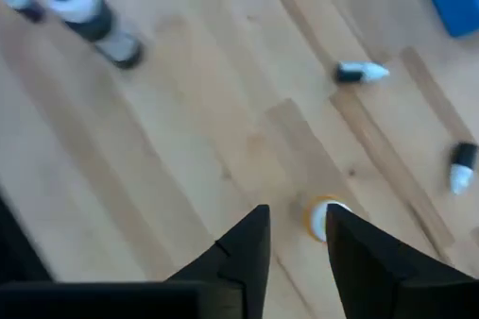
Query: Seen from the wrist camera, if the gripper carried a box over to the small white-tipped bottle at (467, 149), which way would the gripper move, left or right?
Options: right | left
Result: right
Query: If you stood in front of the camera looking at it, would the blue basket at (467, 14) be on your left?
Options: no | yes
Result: yes
